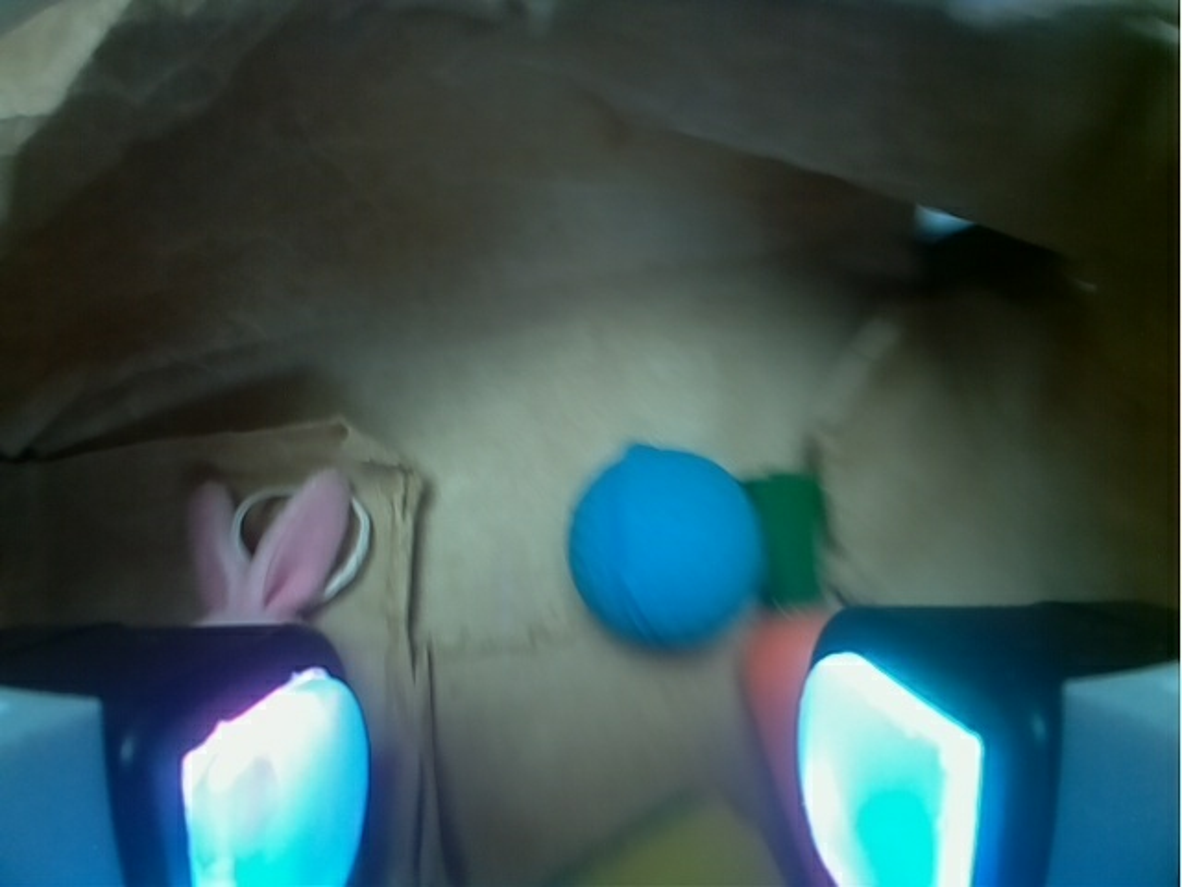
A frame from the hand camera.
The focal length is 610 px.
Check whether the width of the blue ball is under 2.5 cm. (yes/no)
No.

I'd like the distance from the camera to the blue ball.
Its depth is about 11.3 cm.

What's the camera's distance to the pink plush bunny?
Close to 12.4 cm.

